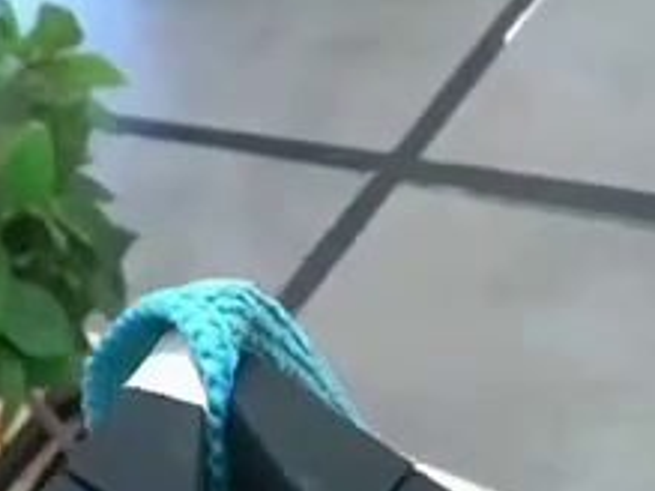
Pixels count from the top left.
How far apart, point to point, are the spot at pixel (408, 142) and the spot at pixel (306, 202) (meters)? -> ~0.29m
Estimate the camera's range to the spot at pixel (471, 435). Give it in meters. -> ~1.76m
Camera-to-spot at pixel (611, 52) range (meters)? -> ~2.45m
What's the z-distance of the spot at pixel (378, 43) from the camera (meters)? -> ~2.79m
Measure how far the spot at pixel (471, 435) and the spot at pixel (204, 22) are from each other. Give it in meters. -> ~1.93m
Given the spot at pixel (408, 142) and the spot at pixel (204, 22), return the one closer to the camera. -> the spot at pixel (408, 142)
